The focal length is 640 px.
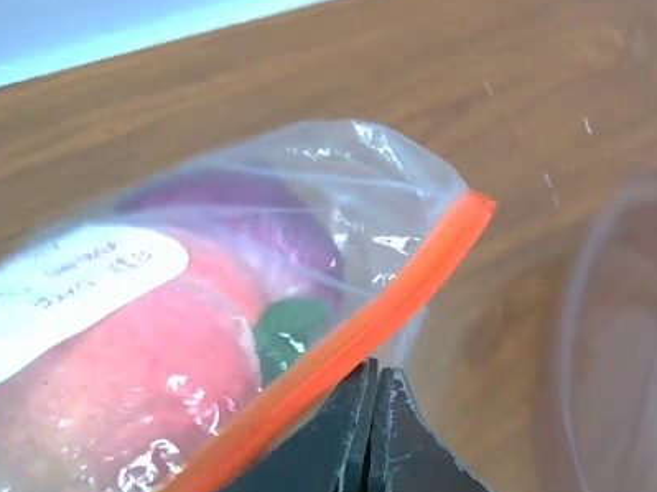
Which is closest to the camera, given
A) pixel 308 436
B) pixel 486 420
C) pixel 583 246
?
pixel 308 436

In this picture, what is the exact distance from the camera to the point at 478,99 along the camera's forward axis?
1.940 ft

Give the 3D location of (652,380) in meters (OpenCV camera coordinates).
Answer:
(0.271, 0.113, 0.503)

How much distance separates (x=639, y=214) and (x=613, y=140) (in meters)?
0.085

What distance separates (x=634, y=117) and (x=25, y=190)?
0.563 metres

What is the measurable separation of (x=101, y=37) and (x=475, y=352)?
36.2 centimetres

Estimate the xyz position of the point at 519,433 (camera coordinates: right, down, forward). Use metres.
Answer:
(0.140, 0.138, 0.452)

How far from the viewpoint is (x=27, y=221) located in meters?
0.433

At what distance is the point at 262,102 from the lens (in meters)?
0.523

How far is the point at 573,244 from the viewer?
1.791 ft

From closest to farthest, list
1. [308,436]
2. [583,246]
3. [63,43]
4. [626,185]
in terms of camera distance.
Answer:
[308,436] < [63,43] < [583,246] < [626,185]

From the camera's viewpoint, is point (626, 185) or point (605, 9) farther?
point (605, 9)

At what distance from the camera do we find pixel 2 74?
18.54 inches

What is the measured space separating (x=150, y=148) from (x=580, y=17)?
1.625 ft

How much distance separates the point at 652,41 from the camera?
715mm

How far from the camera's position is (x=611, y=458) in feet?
1.515

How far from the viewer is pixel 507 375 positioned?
18.55 inches

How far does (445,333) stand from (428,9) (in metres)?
0.333

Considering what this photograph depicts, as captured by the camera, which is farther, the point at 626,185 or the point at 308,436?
the point at 626,185

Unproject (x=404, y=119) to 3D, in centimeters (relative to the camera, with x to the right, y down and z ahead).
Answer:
(6.6, -10.9, 55.5)

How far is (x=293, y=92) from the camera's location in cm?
53.6

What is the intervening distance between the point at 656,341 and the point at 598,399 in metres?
0.090

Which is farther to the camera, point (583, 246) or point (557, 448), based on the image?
point (583, 246)
